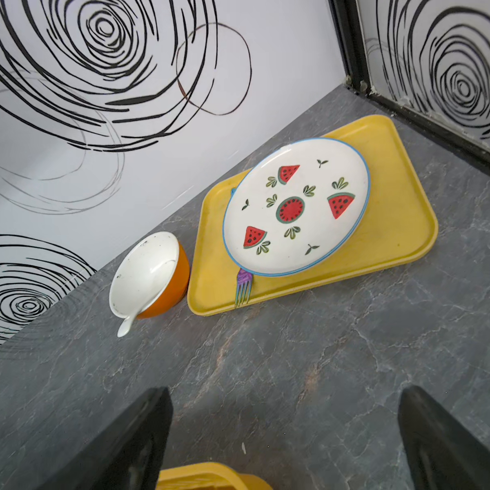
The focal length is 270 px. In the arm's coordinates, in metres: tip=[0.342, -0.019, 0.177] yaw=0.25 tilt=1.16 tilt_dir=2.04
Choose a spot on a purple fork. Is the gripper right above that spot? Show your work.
Purple fork: at (243, 286)
Going straight down, the gripper lands at: (382, 436)
Offset right in the image ≈ -0.136 m
Offset up in the image ≈ 0.148 m
Image right, in the arm's axes = (cos(yaw), sin(yaw)) = (cos(0.25), sin(0.25)) = (0.969, 0.247)
Image up, in the arm's axes = (-sin(yaw), cos(yaw)) = (-0.247, 0.969)
Move = offset right * image right + offset up * image up = -0.136 * (0.969, 0.247) + 0.148 * (-0.247, 0.969) = (-0.168, 0.110) m
New position = tip + move = (0.342, -0.019) + (-0.168, 0.110) = (0.174, 0.091) m
Distance to move = sqrt((-0.168)^2 + 0.110^2) = 0.201 m
Lined up (within 0.02 m)? 0.201 >= 0.02, so no
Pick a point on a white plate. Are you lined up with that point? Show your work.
White plate: at (296, 205)
Going straight down, the gripper lands at: (382, 436)
Offset right in the image ≈ -0.058 m
Offset up in the image ≈ 0.239 m
Image right, in the arm's axes = (cos(yaw), sin(yaw)) = (cos(0.25), sin(0.25)) = (0.969, 0.247)
Image up, in the arm's axes = (-sin(yaw), cos(yaw)) = (-0.247, 0.969)
Move = offset right * image right + offset up * image up = -0.058 * (0.969, 0.247) + 0.239 * (-0.247, 0.969) = (-0.115, 0.217) m
New position = tip + move = (0.342, -0.019) + (-0.115, 0.217) = (0.227, 0.198) m
Distance to move = sqrt((-0.115)^2 + 0.217^2) = 0.246 m
Lined up (within 0.02 m)? 0.246 >= 0.02, so no
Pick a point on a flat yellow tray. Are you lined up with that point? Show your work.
Flat yellow tray: at (400, 212)
Going straight down, the gripper lands at: (382, 436)
Offset right in the image ≈ 0.060 m
Offset up in the image ≈ 0.187 m
Image right, in the arm's axes = (cos(yaw), sin(yaw)) = (cos(0.25), sin(0.25)) = (0.969, 0.247)
Image up, in the arm's axes = (-sin(yaw), cos(yaw)) = (-0.247, 0.969)
Move = offset right * image right + offset up * image up = 0.060 * (0.969, 0.247) + 0.187 * (-0.247, 0.969) = (0.012, 0.196) m
New position = tip + move = (0.342, -0.019) + (0.012, 0.196) = (0.354, 0.177) m
Distance to move = sqrt(0.012^2 + 0.196^2) = 0.196 m
Lined up (within 0.02 m)? 0.196 >= 0.02, so no
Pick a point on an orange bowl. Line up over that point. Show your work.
Orange bowl: at (150, 276)
Going straight down, the gripper lands at: (382, 436)
Offset right in the image ≈ -0.292 m
Offset up in the image ≈ 0.191 m
Image right, in the arm's axes = (cos(yaw), sin(yaw)) = (cos(0.25), sin(0.25)) = (0.969, 0.247)
Image up, in the arm's axes = (-sin(yaw), cos(yaw)) = (-0.247, 0.969)
Move = offset right * image right + offset up * image up = -0.292 * (0.969, 0.247) + 0.191 * (-0.247, 0.969) = (-0.330, 0.113) m
New position = tip + move = (0.342, -0.019) + (-0.330, 0.113) = (0.012, 0.094) m
Distance to move = sqrt((-0.330)^2 + 0.113^2) = 0.349 m
Lined up before the move (within 0.02 m)? 0.349 >= 0.02, so no
